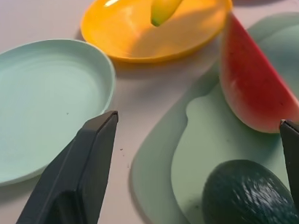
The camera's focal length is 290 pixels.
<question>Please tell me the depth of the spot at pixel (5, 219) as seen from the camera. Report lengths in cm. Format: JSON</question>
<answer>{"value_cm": 25.8}</answer>
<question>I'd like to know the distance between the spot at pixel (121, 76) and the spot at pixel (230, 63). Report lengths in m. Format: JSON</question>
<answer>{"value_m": 0.141}</answer>
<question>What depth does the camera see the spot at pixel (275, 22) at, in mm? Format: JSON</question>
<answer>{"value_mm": 342}</answer>
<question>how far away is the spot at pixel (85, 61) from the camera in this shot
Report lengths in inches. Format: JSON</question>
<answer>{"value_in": 13.4}</answer>
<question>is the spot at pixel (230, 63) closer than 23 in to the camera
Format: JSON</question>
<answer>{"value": true}</answer>
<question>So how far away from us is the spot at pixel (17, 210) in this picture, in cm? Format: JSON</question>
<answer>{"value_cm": 26.1}</answer>
